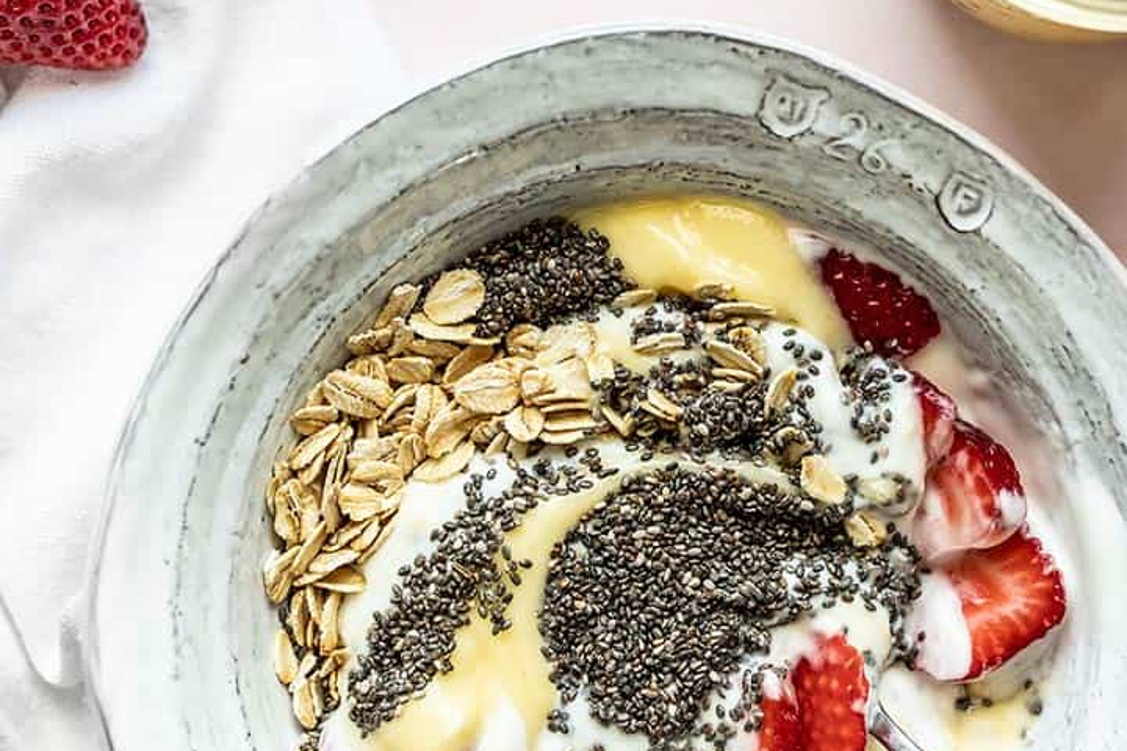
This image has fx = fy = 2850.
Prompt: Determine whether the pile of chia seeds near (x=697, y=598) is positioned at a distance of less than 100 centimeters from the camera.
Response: Yes

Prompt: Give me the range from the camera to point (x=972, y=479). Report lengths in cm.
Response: 45.6 centimeters

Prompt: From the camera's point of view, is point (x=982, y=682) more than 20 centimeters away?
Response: Yes

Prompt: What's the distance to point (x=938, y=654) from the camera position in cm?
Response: 45.9 centimeters

